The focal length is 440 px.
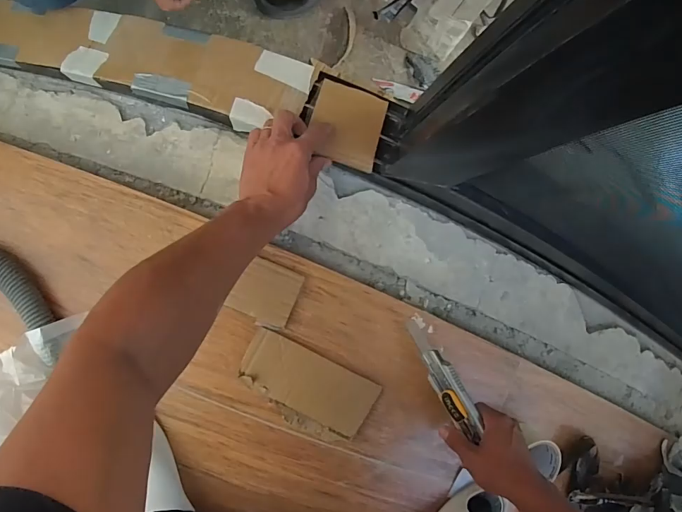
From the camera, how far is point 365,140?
515mm

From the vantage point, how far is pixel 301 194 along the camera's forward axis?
442mm

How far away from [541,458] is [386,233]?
0.383 m

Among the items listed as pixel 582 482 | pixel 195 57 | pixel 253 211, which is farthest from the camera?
pixel 582 482

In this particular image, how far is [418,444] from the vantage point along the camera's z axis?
1.739ft

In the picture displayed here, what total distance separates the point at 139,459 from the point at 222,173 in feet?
1.344

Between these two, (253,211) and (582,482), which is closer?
(253,211)

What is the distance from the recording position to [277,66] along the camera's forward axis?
0.498 meters

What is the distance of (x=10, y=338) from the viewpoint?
457 mm

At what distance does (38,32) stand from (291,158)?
1.427 ft

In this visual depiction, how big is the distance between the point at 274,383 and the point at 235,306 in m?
0.102

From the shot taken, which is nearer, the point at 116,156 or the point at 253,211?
the point at 253,211

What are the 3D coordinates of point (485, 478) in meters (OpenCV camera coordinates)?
(0.156, 0.225, 0.391)

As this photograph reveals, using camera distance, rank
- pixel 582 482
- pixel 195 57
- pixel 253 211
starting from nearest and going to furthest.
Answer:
1. pixel 253 211
2. pixel 195 57
3. pixel 582 482

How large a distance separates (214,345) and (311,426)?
0.153 meters

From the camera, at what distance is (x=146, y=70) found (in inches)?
18.73

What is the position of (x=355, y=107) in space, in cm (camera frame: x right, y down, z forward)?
(2.0, -18.4, 51.3)

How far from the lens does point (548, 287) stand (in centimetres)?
60.3

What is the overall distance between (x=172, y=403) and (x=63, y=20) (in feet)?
1.814

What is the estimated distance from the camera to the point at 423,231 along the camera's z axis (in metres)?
0.577

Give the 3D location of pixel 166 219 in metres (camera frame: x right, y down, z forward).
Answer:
(-0.199, -0.046, 0.473)

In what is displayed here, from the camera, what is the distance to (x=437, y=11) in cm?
57.9

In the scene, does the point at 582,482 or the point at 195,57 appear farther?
the point at 582,482
